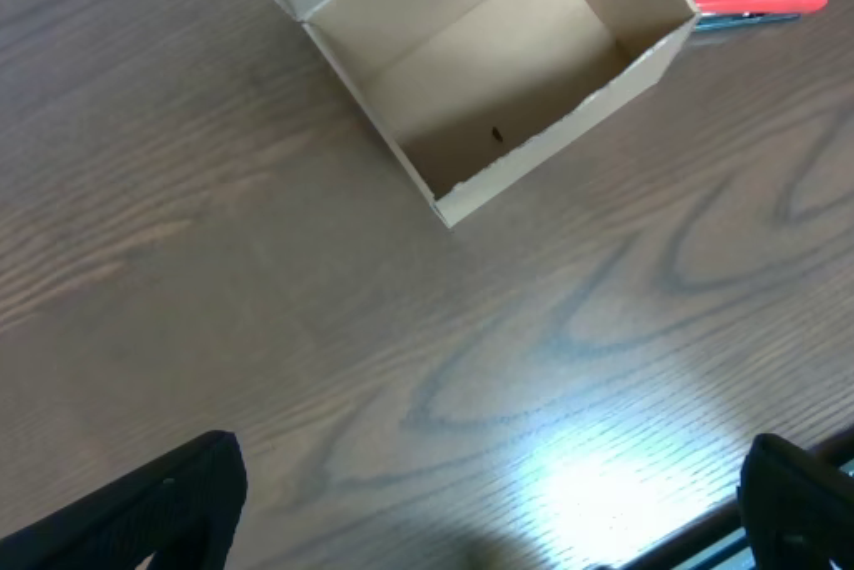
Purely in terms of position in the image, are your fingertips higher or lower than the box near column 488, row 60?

Lower.

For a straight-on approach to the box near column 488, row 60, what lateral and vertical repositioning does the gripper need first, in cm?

right: 0.2 and up: 3.5

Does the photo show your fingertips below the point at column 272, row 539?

No.

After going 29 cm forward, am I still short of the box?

Yes.

